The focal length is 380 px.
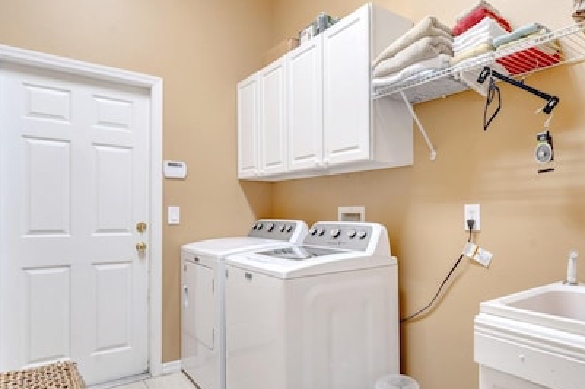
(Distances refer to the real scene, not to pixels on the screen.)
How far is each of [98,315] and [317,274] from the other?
1.78m

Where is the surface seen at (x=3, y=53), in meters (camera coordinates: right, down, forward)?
(-1.64, -0.81, 2.46)

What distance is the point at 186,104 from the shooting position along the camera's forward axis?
3007 mm

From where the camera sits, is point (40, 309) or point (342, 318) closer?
point (342, 318)

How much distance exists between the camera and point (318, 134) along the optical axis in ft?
7.24

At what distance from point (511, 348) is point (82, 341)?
8.67 ft

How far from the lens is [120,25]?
9.27ft

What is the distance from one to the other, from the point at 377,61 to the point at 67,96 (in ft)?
6.68

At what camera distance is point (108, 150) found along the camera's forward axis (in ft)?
9.18

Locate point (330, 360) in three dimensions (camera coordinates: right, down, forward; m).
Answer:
(0.19, 0.76, 1.71)

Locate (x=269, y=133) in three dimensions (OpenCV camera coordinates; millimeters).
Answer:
(-139, -428, 2726)

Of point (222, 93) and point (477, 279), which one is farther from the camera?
point (222, 93)

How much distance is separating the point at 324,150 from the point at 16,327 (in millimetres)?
2122

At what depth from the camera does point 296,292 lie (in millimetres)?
1633

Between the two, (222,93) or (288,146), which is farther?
(222,93)

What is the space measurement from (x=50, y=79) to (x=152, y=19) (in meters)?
0.80

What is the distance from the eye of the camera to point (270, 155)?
271 centimetres

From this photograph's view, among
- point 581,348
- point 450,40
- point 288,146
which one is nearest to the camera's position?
point 581,348

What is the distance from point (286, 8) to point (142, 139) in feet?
5.22

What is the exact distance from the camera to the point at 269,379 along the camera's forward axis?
1.71 meters

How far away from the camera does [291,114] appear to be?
247 cm

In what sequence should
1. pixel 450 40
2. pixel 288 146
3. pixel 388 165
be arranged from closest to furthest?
pixel 450 40 → pixel 388 165 → pixel 288 146

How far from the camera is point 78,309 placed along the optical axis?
2664 millimetres
